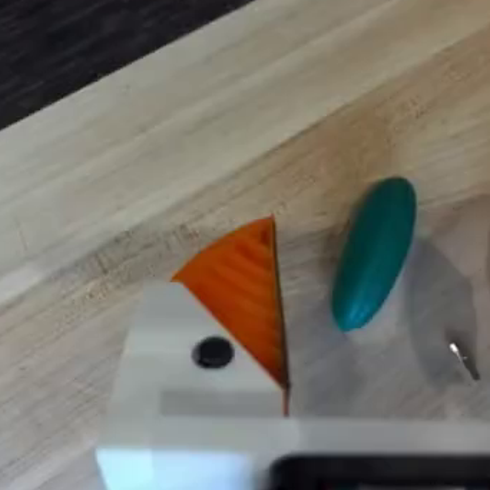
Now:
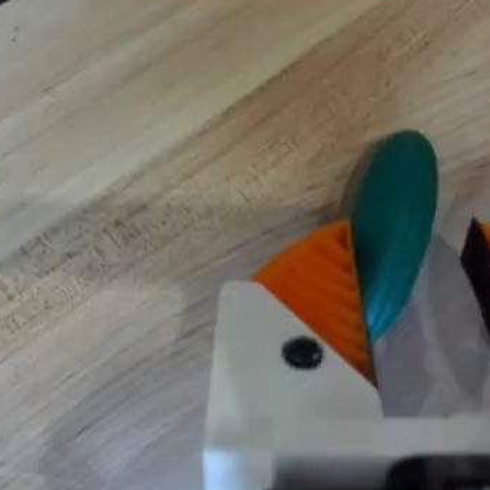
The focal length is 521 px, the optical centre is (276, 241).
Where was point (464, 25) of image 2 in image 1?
[454, 100]
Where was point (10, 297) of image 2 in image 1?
[105, 271]
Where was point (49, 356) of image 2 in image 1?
[127, 314]
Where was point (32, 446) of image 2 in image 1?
[110, 374]
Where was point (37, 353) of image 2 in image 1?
[120, 311]
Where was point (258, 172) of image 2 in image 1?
[285, 199]
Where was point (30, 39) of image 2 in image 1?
[135, 94]
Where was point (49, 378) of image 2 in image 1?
[126, 329]
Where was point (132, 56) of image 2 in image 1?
[203, 110]
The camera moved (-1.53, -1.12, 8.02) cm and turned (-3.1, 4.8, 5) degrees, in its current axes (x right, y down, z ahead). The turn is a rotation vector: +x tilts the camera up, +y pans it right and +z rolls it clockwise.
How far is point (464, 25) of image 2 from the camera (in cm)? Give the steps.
Match in image 1: (454, 100)
Lens distortion: small
Corrected for the turn = (454, 100) rotated by (3.1, -4.8, -5) degrees = (395, 60)
Shift in x = 395 − 464 = -69 px
Pixels from centre = 395 − 276 = 119 px
Depth = (focal length × move right − pixels from centre × move ahead) ÷ shift = (521 × (-1.53) − 119 × 8.02) ÷ (-69) = (-797.13 − 954.38) ÷ (-69) = -1751.51 ÷ (-69) = 25.4 cm
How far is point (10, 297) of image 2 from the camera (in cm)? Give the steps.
Match in image 1: (105, 271)
Lens distortion: small
Corrected for the turn = (105, 271) rotated by (3.1, -4.8, -5) degrees = (58, 260)
Shift in x = 58 − 10 = 48 px
Pixels from centre = 58 − 276 = -218 px
Depth = (focal length × move right − pixels from centre × move ahead) ÷ shift = (521 × (-1.53) − (-218) × 8.02) ÷ 48 = (-797.13 − (-1748.36)) ÷ 48 = 951.23 ÷ 48 = 19.8 cm
